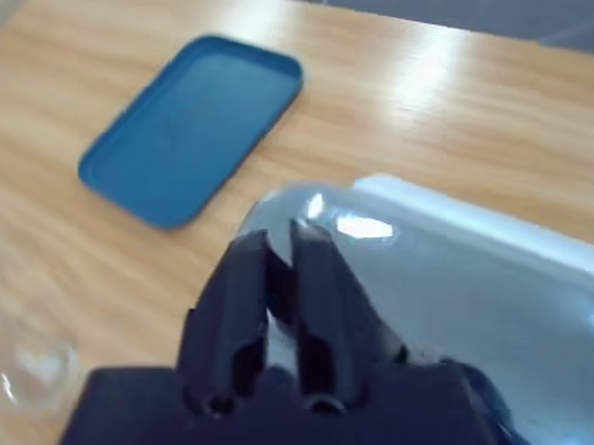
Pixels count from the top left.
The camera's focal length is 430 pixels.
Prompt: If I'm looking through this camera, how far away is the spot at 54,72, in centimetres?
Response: 56.0 cm

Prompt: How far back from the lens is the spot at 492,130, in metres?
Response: 0.396 m

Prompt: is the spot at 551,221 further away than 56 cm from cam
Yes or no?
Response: no

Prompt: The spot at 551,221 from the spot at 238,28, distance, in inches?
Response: 15.7 in

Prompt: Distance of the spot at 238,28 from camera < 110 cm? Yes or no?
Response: yes

